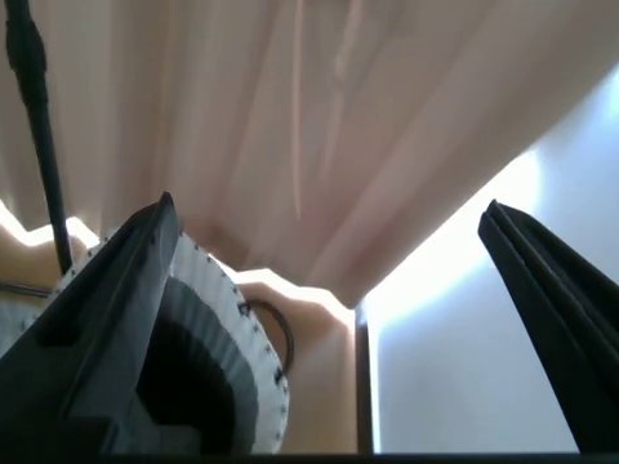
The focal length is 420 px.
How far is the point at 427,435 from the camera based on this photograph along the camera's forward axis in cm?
93.5

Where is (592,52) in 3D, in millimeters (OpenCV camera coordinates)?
(445, -282, 657)

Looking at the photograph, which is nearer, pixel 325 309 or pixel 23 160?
pixel 23 160

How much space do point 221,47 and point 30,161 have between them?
544 millimetres

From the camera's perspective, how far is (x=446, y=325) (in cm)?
96.4

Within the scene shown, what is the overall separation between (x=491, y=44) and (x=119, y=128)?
0.671 m

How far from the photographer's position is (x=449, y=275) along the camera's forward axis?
3.304ft

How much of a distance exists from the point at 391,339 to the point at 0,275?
1032 millimetres

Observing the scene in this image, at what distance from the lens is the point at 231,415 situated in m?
0.915

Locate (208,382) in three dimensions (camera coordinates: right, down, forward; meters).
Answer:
(-0.244, 0.367, 1.014)

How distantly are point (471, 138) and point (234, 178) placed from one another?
50.2 cm

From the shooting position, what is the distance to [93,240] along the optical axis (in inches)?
44.17

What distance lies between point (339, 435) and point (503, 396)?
0.545m

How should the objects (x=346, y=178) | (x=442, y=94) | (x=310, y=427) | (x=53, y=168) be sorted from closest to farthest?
(x=53, y=168) < (x=442, y=94) < (x=346, y=178) < (x=310, y=427)

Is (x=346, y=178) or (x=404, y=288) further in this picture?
(x=404, y=288)

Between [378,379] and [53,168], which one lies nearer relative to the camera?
[53,168]

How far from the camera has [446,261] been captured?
3.363ft

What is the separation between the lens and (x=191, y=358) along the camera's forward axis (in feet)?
3.317

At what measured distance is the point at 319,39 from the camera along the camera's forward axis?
66.3 cm

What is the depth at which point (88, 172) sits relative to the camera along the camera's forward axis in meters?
0.927

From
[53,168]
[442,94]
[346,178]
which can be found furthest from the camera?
[346,178]

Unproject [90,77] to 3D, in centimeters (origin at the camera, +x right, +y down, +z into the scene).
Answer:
(-37.8, -26.8, 71.7)

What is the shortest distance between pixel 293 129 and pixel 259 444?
0.576 m
